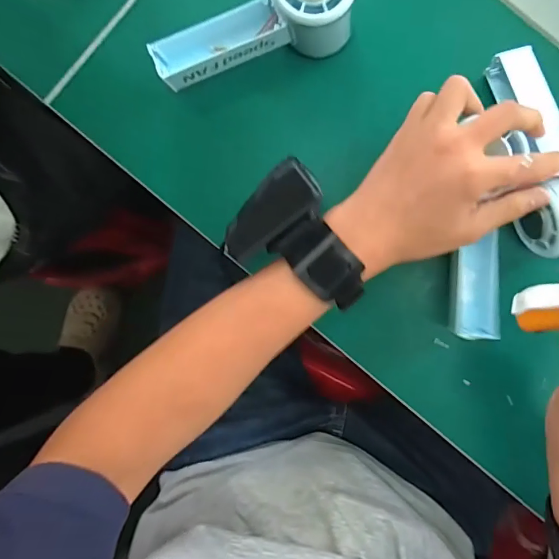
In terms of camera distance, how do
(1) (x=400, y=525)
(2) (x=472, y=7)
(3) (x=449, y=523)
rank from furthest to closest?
(3) (x=449, y=523), (1) (x=400, y=525), (2) (x=472, y=7)

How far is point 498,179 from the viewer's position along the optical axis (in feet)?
0.755

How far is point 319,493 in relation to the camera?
356 mm

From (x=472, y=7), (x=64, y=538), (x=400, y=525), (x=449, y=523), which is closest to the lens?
(x=64, y=538)

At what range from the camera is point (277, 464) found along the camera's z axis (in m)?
0.393

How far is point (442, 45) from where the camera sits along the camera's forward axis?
0.322 m

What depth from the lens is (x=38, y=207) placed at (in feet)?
1.729

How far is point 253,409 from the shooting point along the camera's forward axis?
0.437m

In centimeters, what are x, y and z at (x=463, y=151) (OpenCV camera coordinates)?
(11.1, -7.7, 23.2)

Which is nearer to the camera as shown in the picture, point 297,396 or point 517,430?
point 517,430

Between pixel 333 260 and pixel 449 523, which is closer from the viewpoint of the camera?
pixel 333 260

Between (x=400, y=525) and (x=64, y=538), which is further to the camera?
(x=400, y=525)

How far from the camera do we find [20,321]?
3.046ft

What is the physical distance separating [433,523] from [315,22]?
436mm

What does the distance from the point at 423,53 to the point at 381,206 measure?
172mm

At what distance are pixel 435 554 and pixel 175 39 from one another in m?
0.457

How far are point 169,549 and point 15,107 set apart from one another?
44.8 cm

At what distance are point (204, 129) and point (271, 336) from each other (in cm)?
18.9

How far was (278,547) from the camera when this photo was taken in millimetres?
329

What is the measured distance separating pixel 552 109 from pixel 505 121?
71 millimetres

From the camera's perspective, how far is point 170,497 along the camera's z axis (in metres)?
0.431

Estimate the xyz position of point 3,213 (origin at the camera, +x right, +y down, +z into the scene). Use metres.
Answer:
(-0.289, -0.076, 0.506)

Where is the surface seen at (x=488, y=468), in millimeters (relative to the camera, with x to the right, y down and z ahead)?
(169, 148, 327)
